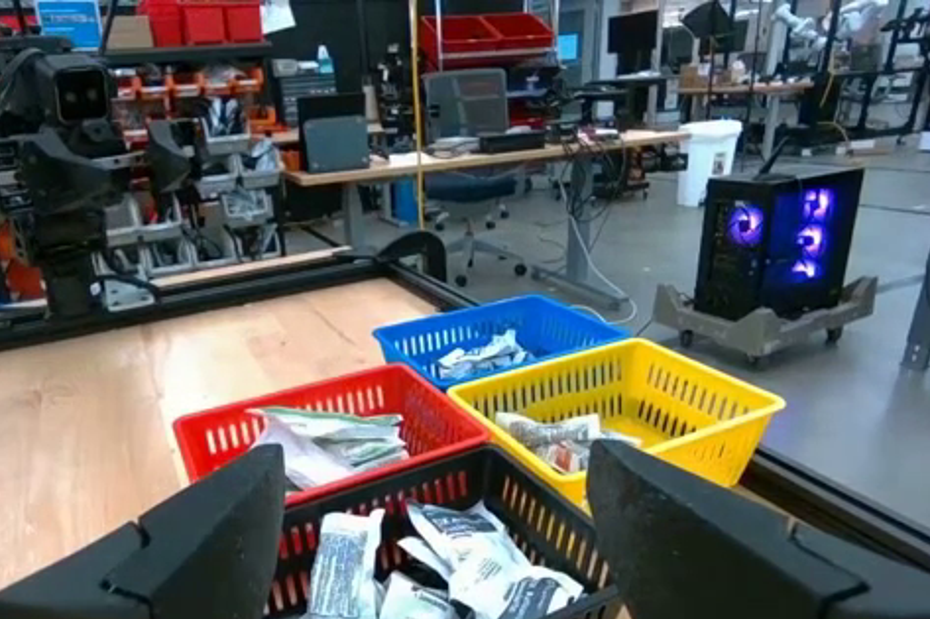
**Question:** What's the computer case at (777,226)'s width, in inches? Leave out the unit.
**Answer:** 22.7

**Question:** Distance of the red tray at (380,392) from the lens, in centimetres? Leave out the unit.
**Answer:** 42.1

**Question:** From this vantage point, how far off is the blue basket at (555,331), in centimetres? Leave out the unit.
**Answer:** 50.3

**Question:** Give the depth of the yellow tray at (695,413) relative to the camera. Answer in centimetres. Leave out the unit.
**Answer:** 38.8

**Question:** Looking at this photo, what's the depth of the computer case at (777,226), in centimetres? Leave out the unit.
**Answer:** 216.2

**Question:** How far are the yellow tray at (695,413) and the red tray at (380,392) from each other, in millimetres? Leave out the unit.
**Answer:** 195

